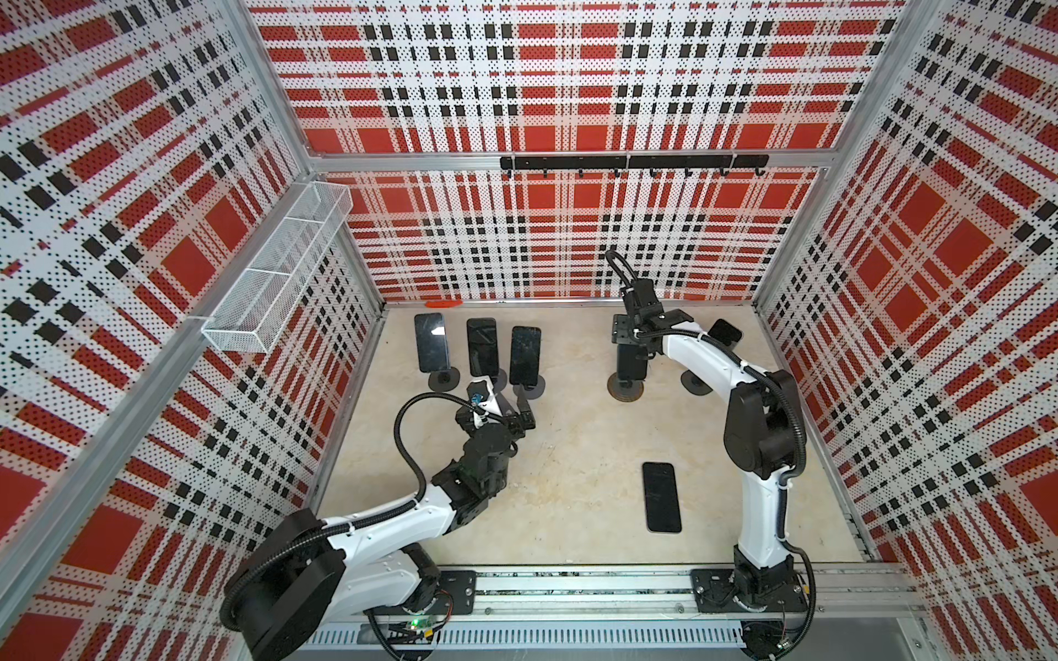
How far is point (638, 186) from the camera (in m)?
0.992
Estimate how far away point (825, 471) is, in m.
0.928
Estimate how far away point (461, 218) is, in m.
1.063
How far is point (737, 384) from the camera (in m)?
0.558
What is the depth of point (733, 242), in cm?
111.7
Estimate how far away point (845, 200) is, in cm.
91.6
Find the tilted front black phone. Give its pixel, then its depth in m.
(662, 508), 0.843 m
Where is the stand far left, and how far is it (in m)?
(441, 380), 1.052 m
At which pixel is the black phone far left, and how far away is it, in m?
(426, 326), 0.992 m
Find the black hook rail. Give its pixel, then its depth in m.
(723, 162), 0.894 m
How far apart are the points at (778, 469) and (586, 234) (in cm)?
75.3
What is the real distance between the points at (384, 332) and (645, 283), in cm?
78.1
